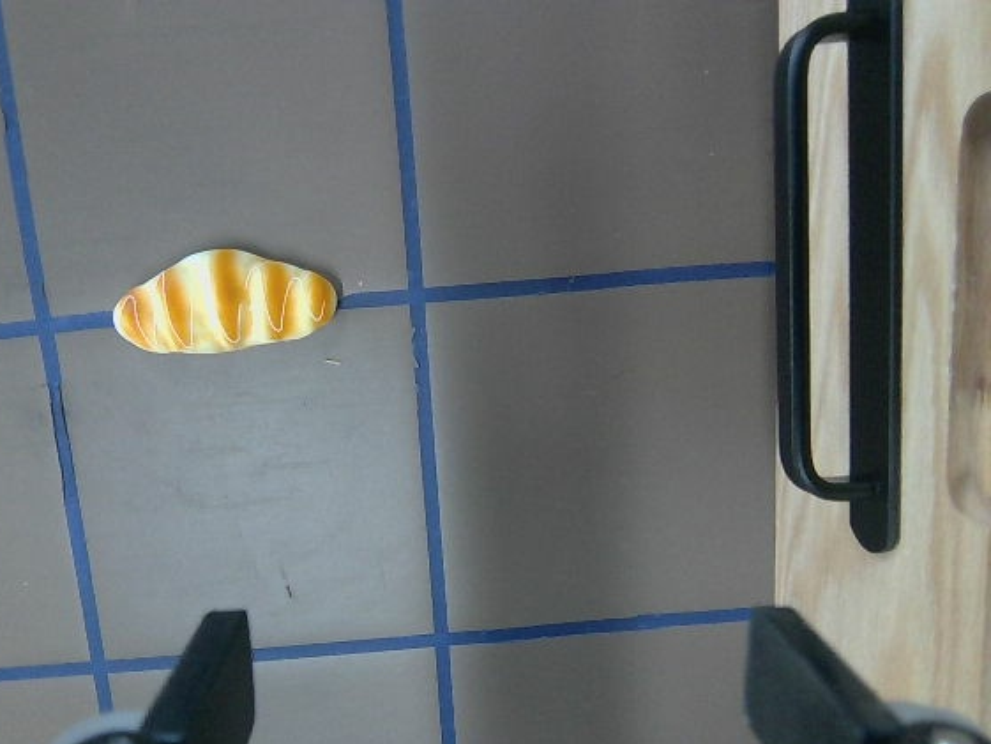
In the wrist camera image, what side-to-side and up-down translation aligns the tool tip with the handle at column 878, row 228? [centimetres]
right by 16.5, up by 7.9
Give the along-axis distance from the fingertip plane to the handle at column 878, row 228. [centimetres] Just the number.
20.7
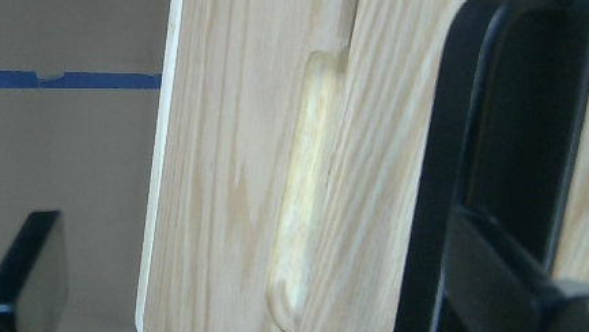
Give the along-axis distance from the fingertip plane to the handle at column 301, row 215. [centimetres] Just the number.
9.1
